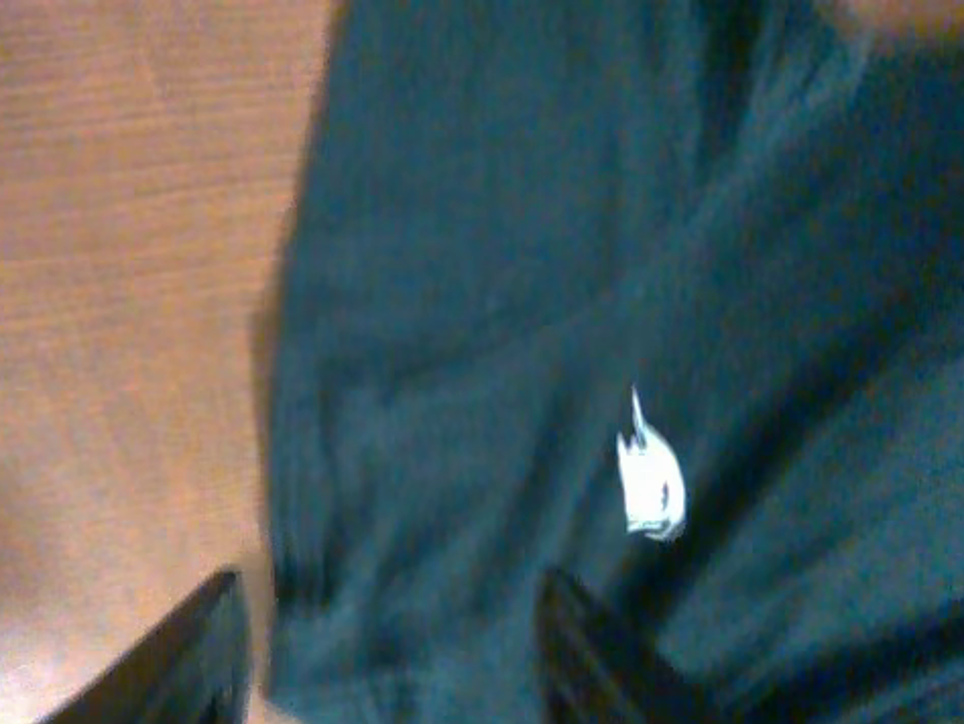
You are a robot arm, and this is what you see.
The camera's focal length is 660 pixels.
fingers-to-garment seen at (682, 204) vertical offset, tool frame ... up 2.7 centimeters
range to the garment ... 20.6 centimeters
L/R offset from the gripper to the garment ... right 9.0 centimeters
